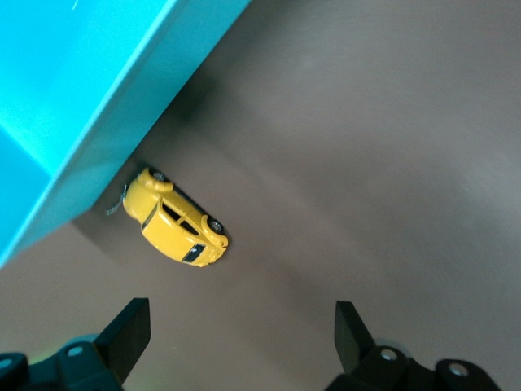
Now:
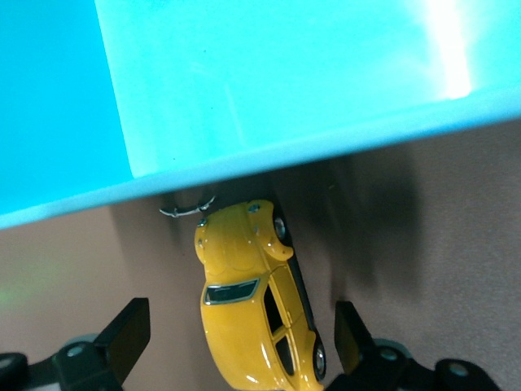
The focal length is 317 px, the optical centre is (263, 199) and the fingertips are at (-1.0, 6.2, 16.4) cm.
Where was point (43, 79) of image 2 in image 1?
out of view
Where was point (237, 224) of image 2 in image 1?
[137, 188]
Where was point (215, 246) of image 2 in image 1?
[134, 204]
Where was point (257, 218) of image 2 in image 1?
[143, 178]
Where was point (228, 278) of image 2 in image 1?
[146, 213]
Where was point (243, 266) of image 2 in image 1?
[149, 203]
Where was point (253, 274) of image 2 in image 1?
[155, 202]
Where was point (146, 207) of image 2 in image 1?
[100, 217]
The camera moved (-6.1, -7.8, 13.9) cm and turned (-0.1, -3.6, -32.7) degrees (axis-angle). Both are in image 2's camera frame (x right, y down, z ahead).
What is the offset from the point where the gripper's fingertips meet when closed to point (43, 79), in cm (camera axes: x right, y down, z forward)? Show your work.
Same point in image 1: out of view, so can't triangulate
Estimated depth ≈ 15.5 cm
Right of the camera = (x − centre x) × depth / focal length = (43 − 263) × 15.5 / 317 = -10.8 cm
Down from the camera = (y − centre y) × depth / focal length = (79 − 199) × 15.5 / 317 = -5.9 cm
From the fingertips = (right, down, depth) − fingertips = (-10.8, -5.9, 15.5) − (-1.0, 6.2, 16.4) = (-9.8, -12.1, -0.9) cm
Between the fingers? no
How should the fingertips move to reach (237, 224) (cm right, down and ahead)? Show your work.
Same point in image 1: (137, 188)
Lens distortion: small
With the camera's turn undone = (137, 188) rotated by (0.1, 3.6, 32.7) degrees = (184, 128)
Parallax in y = 128 − 224 = -96 px
Pixels from centre = 128 − 199 = -71 px
Depth = (focal length × move down − pixels from centre × move ahead) / parallax = (317 × (-7.8) − (-71) × 13.9) / (-96) = (-2472.6 − (-986.9)) / (-96) = -1485.7 / (-96) = 15.5 cm
Right of the camera = (x − centre x) × depth / focal length = (237 − 263) × 15.5 / 317 = -1.3 cm
Down from the camera = (y − centre y) × depth / focal length = (224 − 199) × 15.5 / 317 = 1.2 cm
From the fingertips = (right, down, depth) − fingertips = (-1.3, 1.2, 15.5) − (-1.0, 6.2, 16.4) = (-0.3, -5.0, -0.9) cm
Between the fingers? no
